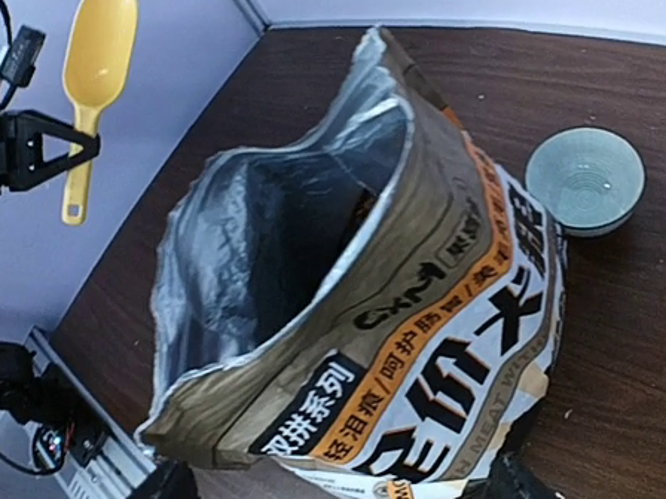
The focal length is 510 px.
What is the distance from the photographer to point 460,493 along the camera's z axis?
0.251 metres

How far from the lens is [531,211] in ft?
0.811

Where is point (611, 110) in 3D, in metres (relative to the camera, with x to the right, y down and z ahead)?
(0.311, -0.150, 0.487)

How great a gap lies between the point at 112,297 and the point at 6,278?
0.198 metres

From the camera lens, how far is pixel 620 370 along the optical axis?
0.366 metres

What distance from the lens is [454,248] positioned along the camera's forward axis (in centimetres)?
18.3

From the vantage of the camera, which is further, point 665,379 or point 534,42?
point 534,42

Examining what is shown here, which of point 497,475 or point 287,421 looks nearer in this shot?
point 497,475

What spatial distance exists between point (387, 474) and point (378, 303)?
0.088 meters

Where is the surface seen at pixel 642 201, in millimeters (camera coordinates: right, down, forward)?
(300, -42, 424)

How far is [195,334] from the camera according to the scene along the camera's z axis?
0.686 feet

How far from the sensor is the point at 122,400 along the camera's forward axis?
0.597m

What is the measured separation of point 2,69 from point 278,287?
1.022 ft

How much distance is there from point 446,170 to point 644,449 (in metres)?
0.312

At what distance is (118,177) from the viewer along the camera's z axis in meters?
0.818

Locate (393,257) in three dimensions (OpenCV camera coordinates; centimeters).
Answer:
(2.1, 0.3, 17.2)

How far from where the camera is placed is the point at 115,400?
60.1 centimetres

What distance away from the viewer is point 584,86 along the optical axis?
0.519 metres

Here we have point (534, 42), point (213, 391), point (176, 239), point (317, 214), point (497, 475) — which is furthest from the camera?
point (534, 42)

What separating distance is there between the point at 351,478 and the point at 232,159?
18.7 centimetres

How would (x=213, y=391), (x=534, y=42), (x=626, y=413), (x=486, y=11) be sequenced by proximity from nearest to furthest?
(x=213, y=391) → (x=626, y=413) → (x=534, y=42) → (x=486, y=11)

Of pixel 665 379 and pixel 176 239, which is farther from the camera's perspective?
pixel 665 379

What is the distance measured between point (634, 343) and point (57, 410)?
67.2 centimetres
